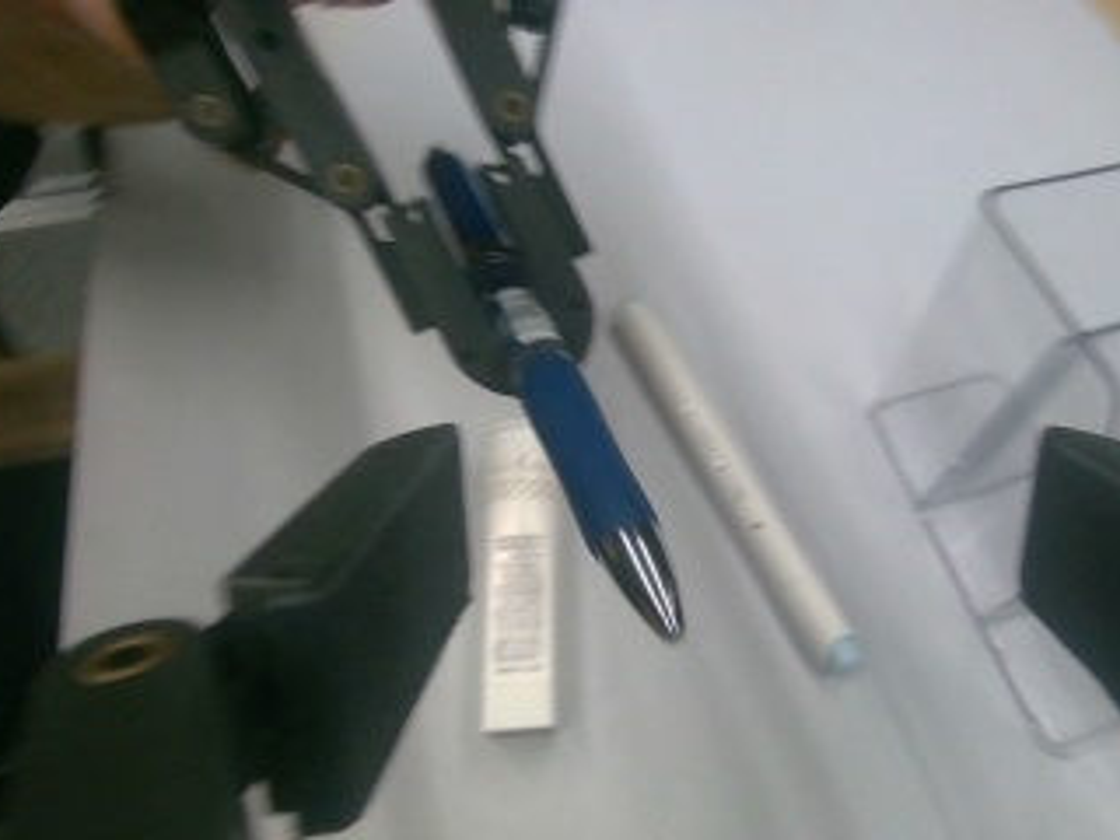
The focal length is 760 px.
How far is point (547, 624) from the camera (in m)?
0.206
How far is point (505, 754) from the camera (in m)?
0.208
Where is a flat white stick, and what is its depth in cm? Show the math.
Pixel: (516, 579)
Edge pixels: (518, 421), (518, 729)
Size in pixels = 729 − 421 = 308 px
Real size ≈ 8.7 cm
Distance from the camera = focal length × real size / size in pixels = 760 × 8.7 / 308 = 21.5 cm
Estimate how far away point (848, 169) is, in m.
0.343
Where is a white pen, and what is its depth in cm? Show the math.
Pixel: (726, 474)
Edge pixels: (621, 305), (845, 669)
Size in pixels = √((845 − 621)² + (669 − 305)²) = 427 px
Real size ≈ 14.4 cm
Distance from the camera = focal length × real size / size in pixels = 760 × 14.4 / 427 = 25.6 cm
